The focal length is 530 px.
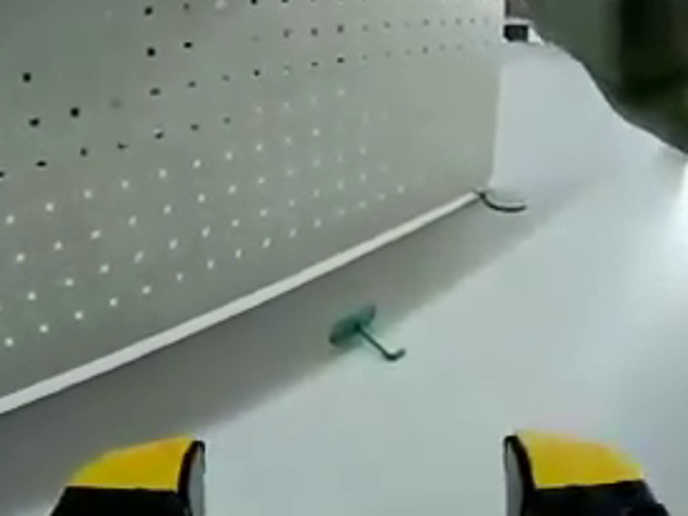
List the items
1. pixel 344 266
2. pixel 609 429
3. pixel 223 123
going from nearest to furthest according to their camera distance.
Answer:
pixel 609 429 → pixel 223 123 → pixel 344 266

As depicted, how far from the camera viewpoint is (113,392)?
1.067 feet

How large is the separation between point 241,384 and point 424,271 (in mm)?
199

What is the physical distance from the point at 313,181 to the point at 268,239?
5.8 cm

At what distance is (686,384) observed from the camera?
31.6 cm

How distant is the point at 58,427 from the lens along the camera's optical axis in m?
0.292

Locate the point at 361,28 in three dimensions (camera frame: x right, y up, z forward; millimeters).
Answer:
(14, 179, 388)

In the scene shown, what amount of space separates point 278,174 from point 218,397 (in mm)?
167

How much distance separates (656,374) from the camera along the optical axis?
1.081 ft

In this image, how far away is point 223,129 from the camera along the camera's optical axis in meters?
0.341

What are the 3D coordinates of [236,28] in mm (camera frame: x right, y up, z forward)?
(-71, 147, 316)

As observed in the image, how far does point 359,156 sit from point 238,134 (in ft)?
0.409

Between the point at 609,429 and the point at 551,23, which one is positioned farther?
the point at 609,429

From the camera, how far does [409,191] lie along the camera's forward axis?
0.509m

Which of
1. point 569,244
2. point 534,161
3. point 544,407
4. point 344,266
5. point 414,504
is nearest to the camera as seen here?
point 414,504

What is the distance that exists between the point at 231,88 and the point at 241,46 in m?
0.029

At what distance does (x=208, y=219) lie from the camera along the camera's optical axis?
36.2 centimetres

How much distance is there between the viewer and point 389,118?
1.475 ft

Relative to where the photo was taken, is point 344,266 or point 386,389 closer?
point 386,389

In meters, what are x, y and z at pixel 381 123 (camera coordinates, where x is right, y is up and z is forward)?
(0.032, 0.115, 0.446)

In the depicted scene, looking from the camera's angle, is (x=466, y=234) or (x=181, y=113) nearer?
(x=181, y=113)

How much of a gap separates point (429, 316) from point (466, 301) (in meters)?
0.039

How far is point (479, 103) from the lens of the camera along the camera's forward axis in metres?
0.540
